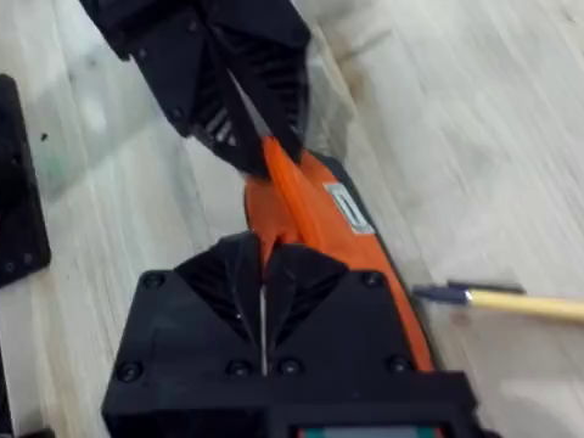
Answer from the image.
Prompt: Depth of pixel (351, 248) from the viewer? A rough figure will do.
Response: Roughly 24 cm.

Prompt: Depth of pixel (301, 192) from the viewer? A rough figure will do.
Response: Roughly 23 cm.

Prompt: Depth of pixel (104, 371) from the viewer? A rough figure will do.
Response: Roughly 35 cm.

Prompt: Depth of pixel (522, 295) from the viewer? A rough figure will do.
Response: Roughly 28 cm.

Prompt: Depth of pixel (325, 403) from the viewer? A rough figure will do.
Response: Roughly 10 cm.

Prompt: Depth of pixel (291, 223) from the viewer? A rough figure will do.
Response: Roughly 24 cm.

